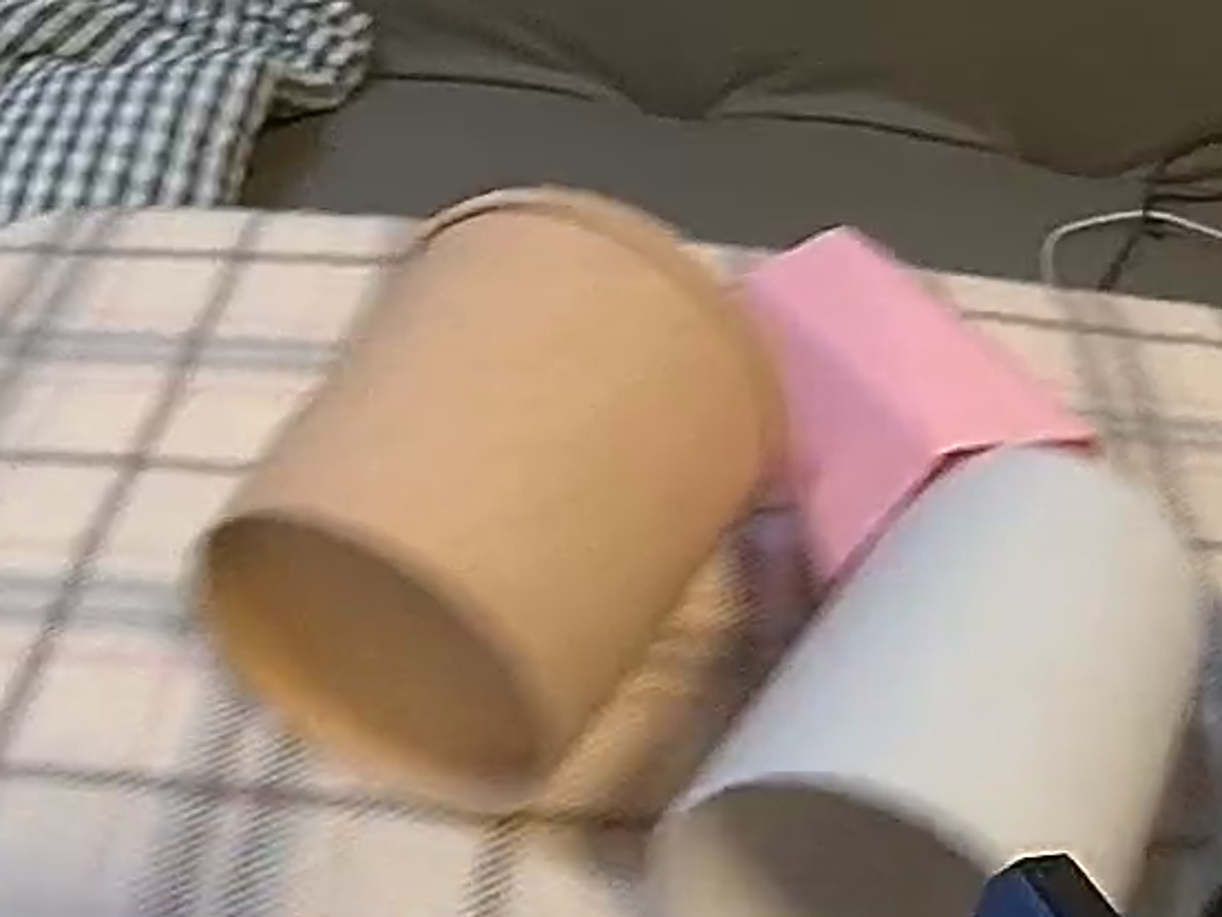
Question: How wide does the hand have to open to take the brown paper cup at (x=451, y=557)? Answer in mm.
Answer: I'd put it at 70 mm.

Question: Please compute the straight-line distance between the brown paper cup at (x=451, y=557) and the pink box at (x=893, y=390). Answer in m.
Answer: The distance is about 0.108 m.

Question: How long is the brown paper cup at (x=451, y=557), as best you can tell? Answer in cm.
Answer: around 11.5 cm

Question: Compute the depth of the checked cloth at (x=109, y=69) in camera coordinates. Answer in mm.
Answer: Maybe 774 mm.

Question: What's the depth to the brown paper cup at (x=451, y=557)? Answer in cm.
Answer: Looks like 20.1 cm.

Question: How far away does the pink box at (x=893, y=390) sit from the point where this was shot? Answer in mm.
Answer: 256 mm or so.

